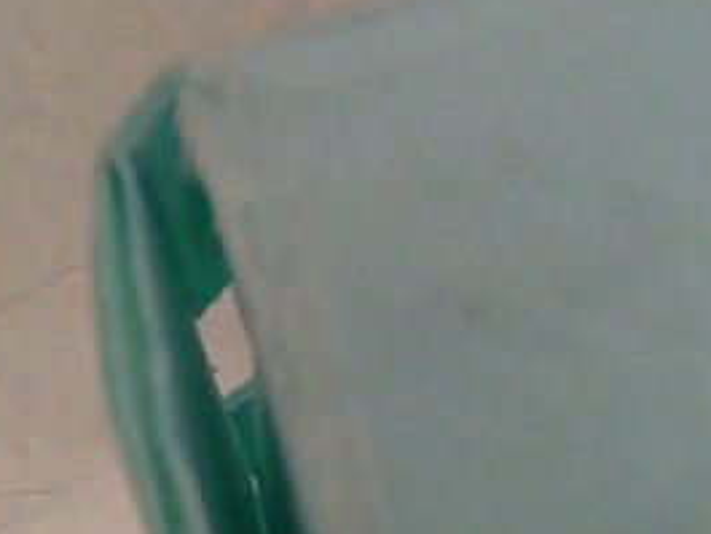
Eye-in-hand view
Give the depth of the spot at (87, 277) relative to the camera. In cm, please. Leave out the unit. 26.5
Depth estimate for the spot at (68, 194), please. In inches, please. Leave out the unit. 10.2
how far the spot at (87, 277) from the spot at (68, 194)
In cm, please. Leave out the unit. 2.1
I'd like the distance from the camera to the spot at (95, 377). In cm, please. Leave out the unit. 26.8
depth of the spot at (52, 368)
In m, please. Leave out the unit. 0.261
